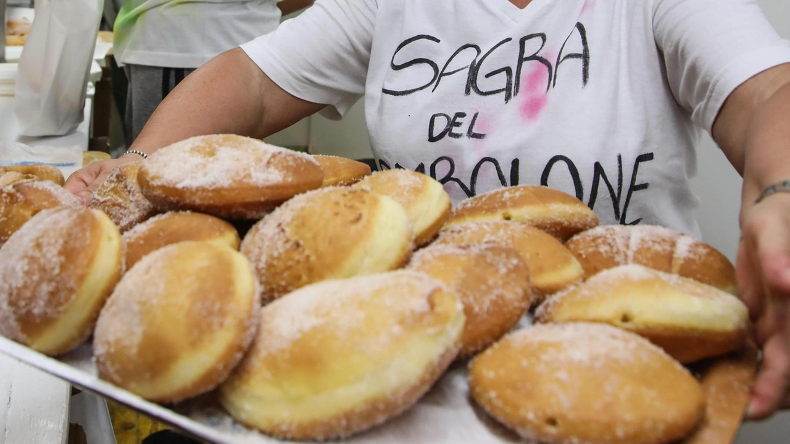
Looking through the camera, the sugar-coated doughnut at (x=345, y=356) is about 34.7 cm away.
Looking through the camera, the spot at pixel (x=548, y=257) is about 42.3 cm away.
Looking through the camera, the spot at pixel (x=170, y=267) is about 37.3 cm away.
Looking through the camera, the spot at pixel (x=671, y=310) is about 37.6 cm away.
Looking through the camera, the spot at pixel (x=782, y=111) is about 48.0 cm away.
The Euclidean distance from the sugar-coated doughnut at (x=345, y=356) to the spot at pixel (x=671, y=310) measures 15.8 cm.
